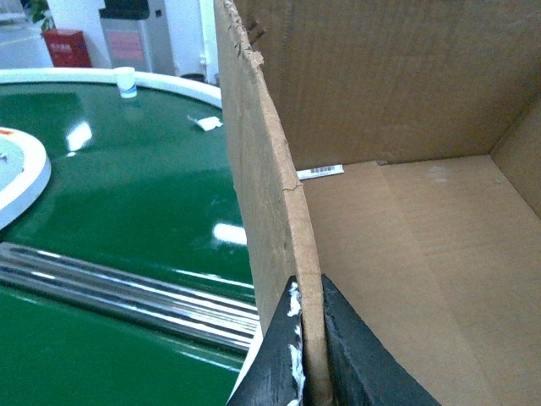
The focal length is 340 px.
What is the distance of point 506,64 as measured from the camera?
0.297 m

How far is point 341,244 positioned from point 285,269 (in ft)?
0.717

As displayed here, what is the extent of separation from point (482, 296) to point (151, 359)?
364 millimetres

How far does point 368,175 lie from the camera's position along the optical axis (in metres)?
0.365

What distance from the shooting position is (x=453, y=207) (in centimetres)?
35.1

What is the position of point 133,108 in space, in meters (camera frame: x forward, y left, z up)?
(0.992, 0.422, 0.295)

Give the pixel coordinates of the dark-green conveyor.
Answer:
[127,194]

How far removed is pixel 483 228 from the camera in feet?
1.105

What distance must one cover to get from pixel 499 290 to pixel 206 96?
95.3cm

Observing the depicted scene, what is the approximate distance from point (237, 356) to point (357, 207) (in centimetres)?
23.6

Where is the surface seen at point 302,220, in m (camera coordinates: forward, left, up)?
(0.092, -0.006, -0.003)

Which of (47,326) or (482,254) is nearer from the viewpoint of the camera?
(482,254)

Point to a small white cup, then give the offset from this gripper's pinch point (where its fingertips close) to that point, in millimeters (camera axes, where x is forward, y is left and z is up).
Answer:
[125, 83], offset (962, 488, 418)

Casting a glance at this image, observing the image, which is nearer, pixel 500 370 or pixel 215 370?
pixel 500 370

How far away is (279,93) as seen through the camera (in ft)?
0.916

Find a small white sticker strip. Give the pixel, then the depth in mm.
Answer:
[320, 170], 363 mm

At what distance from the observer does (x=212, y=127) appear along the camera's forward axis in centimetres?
92.7

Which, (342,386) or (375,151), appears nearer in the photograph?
(342,386)

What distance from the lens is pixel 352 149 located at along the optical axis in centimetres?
35.0

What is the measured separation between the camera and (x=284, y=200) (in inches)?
3.78
